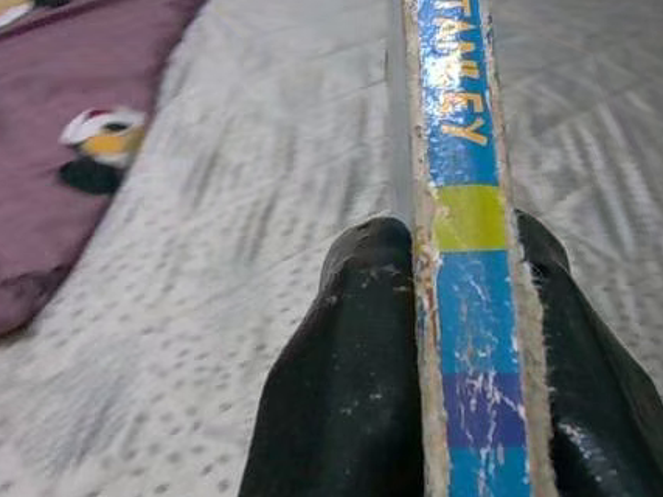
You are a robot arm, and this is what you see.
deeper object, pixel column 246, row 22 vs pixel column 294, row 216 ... pixel column 246, row 22
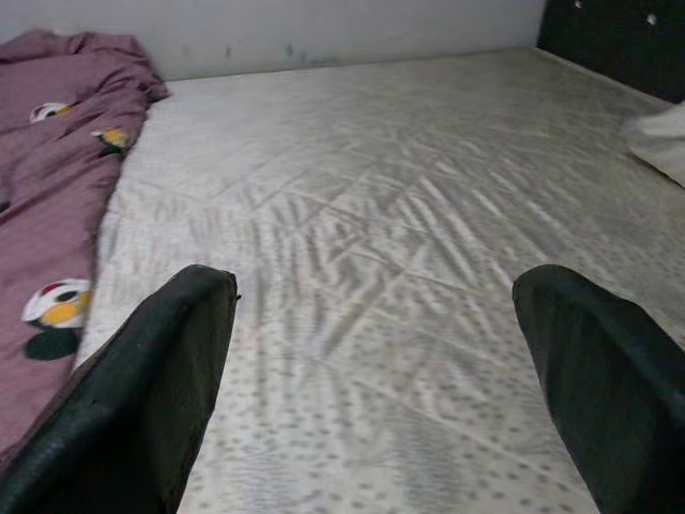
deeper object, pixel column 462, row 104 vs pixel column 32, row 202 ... pixel column 462, row 104
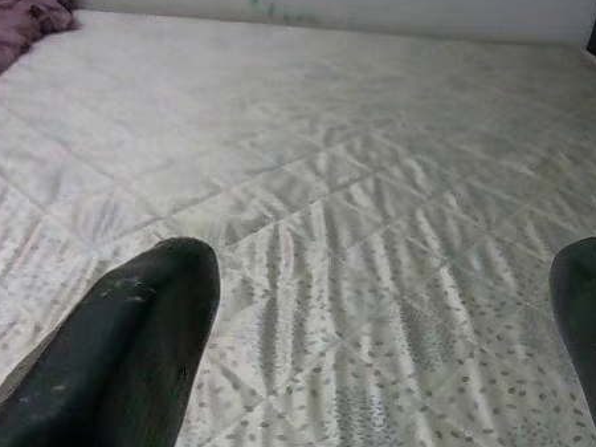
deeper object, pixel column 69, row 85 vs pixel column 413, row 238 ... pixel column 69, row 85
